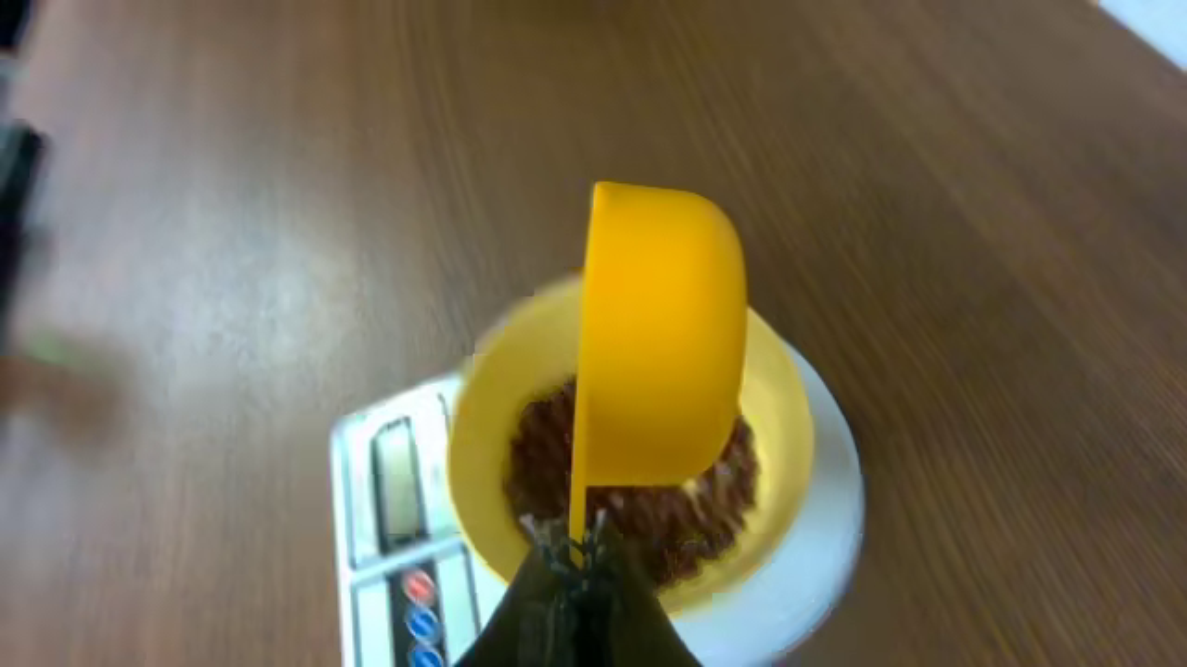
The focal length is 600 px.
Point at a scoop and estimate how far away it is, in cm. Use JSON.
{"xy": [661, 354], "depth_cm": 10.1}
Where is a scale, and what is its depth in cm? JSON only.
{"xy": [418, 586], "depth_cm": 24.6}
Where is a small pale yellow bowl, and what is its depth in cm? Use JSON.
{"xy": [525, 358], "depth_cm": 23.1}
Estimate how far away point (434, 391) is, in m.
0.29
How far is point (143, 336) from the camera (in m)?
0.37
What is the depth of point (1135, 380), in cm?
25.2
